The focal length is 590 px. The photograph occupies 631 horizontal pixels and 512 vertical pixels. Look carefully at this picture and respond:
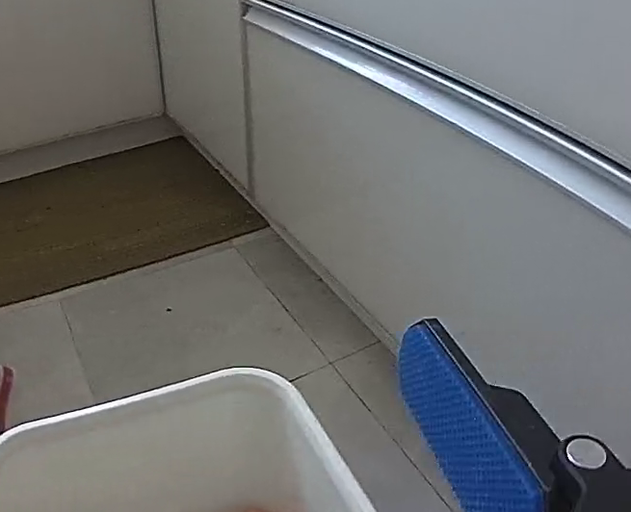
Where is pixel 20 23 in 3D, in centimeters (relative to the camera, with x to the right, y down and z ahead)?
(-52.0, -41.6, 91.2)

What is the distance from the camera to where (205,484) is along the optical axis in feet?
1.524

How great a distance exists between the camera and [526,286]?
0.481 m

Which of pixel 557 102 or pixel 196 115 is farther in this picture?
pixel 196 115

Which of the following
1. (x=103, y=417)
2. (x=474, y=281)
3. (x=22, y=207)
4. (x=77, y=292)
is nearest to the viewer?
(x=103, y=417)

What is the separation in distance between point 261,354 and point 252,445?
0.344 m

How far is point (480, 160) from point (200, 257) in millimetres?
572

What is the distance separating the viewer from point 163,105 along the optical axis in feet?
3.847

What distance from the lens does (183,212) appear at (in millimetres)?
1044

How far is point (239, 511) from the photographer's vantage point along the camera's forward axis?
19.49 inches

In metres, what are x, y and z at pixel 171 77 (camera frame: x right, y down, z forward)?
(-0.272, -0.345, 1.088)

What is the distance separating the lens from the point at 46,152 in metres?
1.099

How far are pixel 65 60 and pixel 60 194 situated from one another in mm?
264

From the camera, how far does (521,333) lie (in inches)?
19.77

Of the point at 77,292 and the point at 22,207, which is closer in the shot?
the point at 77,292

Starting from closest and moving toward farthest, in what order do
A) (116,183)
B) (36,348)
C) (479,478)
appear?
(479,478) < (36,348) < (116,183)

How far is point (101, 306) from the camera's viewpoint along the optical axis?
2.753 ft

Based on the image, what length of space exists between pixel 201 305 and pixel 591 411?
57.7cm

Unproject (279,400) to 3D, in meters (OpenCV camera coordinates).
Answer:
(-0.022, 0.102, 0.413)

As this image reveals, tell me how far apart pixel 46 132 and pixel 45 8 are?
0.253 meters

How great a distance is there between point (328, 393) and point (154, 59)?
0.748 m

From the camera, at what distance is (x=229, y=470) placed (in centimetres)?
46.2

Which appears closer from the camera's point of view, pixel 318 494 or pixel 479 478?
pixel 479 478
